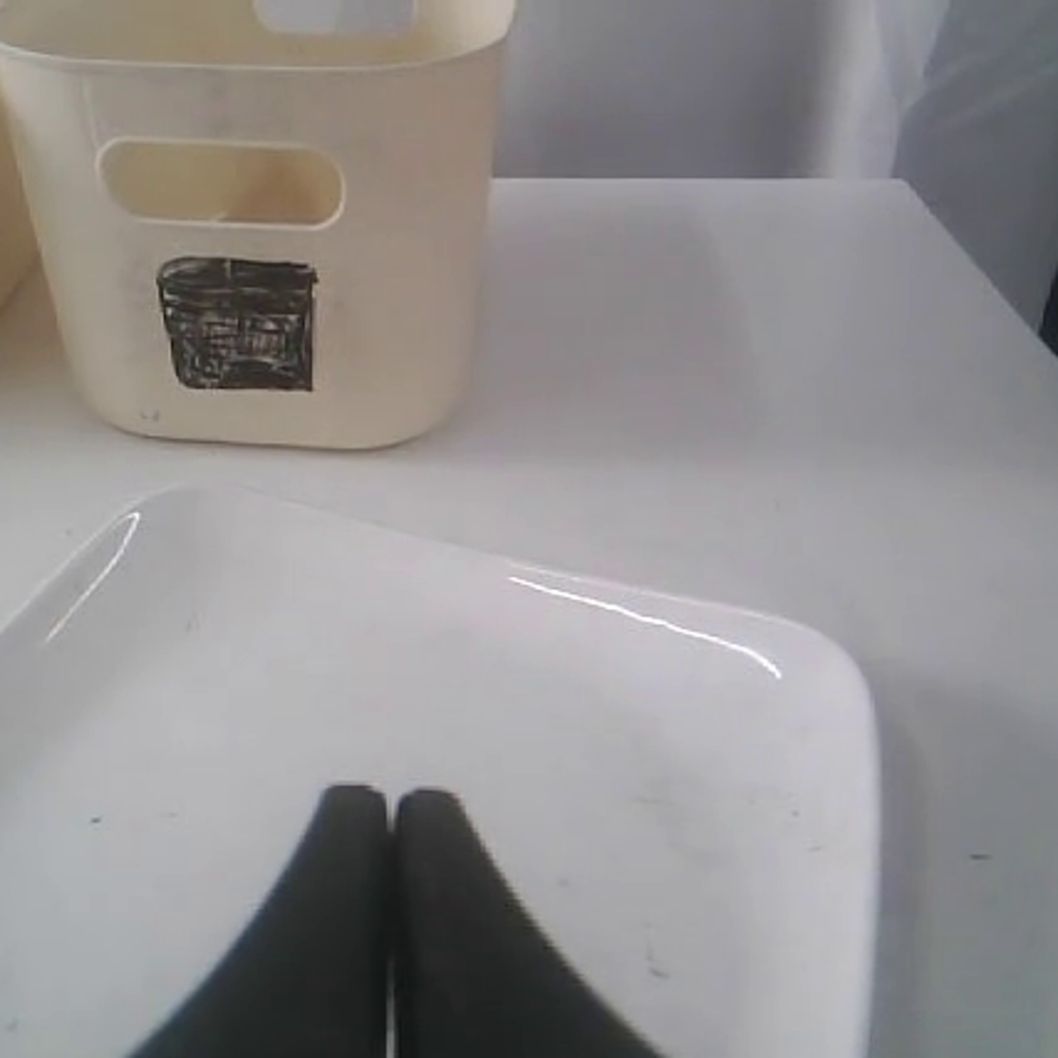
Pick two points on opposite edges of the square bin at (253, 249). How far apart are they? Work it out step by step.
True size ≈ 15.4 cm
Edge pixels: (35, 224), (484, 224)
Size in pixels = 484 - 35 = 449 px
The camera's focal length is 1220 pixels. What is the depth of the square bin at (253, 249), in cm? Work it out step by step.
Depth = focal length * true size / size in pixels = 1220 * 15.4 / 449 = 41.8 cm
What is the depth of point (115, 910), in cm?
30.2
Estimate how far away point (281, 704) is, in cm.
35.9
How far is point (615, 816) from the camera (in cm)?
32.4
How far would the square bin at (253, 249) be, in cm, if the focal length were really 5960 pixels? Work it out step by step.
Depth = focal length * true size / size in pixels = 5960 * 15.4 / 449 = 204.4 cm
